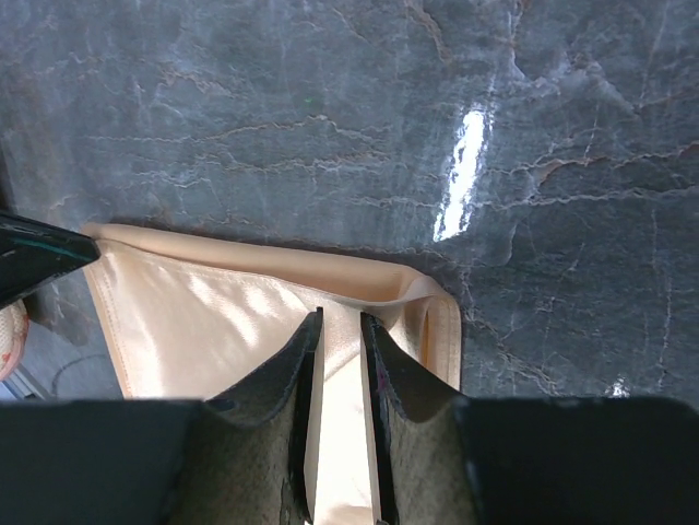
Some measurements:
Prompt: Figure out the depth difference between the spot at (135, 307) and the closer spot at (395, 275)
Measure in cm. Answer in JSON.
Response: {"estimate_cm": 11}

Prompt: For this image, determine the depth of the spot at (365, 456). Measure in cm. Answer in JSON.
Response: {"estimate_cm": 19}

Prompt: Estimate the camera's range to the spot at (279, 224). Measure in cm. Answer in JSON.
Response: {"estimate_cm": 18}

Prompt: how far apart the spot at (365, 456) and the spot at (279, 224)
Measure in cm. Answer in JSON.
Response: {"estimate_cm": 11}

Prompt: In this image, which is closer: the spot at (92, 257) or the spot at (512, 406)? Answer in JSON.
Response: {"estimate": "spot at (512, 406)"}

